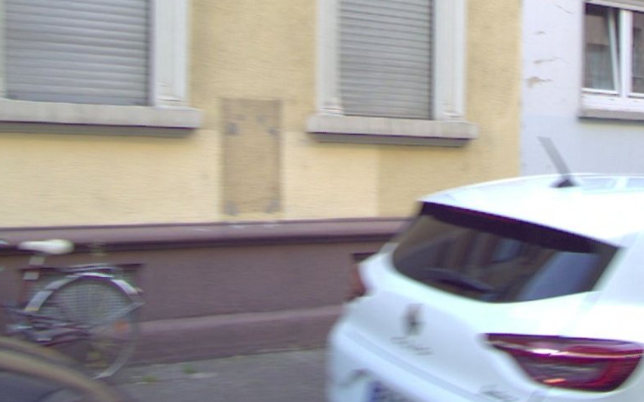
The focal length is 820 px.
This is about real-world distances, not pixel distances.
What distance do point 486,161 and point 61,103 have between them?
145 inches

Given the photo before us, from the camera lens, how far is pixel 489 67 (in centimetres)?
720

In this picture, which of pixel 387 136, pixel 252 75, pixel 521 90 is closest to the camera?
pixel 252 75

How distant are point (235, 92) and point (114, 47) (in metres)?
0.91

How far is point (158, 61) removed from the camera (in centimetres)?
576

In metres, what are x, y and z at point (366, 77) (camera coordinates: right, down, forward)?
(0.38, -0.99, 6.79)

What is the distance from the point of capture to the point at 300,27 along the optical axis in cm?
628

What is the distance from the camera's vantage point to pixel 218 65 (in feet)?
19.6

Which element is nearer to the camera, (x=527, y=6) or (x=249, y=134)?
(x=249, y=134)

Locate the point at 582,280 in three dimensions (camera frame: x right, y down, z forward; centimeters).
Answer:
(90, 26, 283)

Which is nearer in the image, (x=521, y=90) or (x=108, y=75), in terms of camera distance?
(x=108, y=75)

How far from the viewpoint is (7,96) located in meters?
5.19

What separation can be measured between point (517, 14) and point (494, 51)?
44cm

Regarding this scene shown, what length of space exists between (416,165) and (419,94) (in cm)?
66

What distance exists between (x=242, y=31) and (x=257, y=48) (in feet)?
0.53

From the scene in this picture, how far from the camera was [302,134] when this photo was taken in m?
6.32

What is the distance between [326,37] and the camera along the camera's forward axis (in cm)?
638

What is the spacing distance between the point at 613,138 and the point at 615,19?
119 centimetres

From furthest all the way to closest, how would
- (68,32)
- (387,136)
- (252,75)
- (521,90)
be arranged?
(521,90) > (387,136) > (252,75) > (68,32)

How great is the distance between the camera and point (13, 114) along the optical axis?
5.18m

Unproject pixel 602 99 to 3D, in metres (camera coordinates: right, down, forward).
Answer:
(2.78, -0.96, 8.04)

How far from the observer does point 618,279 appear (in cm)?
280

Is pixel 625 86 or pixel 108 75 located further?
pixel 625 86
